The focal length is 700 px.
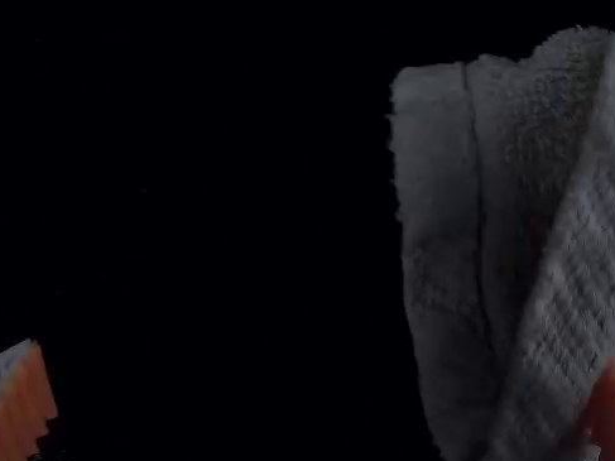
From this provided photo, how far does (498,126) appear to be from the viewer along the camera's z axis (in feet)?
0.390

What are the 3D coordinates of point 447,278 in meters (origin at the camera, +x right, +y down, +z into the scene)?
(0.026, 0.009, 0.126)

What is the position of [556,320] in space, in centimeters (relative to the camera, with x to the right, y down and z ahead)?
(4.4, 1.6, 11.5)

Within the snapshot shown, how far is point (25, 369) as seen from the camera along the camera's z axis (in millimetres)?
125

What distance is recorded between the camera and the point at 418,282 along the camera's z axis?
12.6 cm

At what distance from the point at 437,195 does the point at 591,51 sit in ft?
0.134

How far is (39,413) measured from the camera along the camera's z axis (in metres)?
0.130

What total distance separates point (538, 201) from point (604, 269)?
0.055 ft

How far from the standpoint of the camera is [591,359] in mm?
116

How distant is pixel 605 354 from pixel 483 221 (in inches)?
1.35

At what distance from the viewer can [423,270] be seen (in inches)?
4.91

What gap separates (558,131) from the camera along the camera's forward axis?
11.4 cm

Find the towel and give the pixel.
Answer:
(572,248)

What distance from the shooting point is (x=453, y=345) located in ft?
0.438

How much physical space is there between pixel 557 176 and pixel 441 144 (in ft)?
0.072
